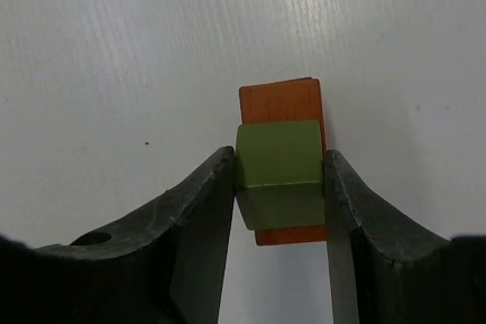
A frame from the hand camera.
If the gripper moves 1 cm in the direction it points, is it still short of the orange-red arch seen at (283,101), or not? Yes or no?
yes

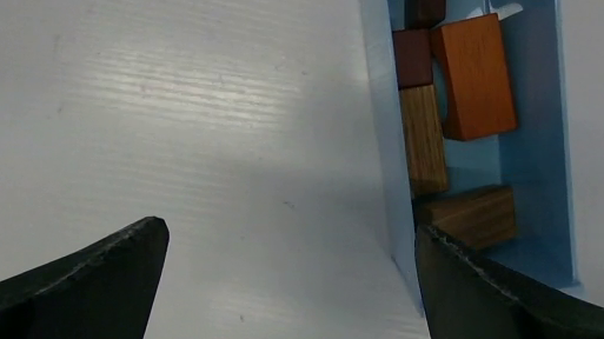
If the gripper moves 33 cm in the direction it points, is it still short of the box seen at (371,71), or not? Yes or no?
no

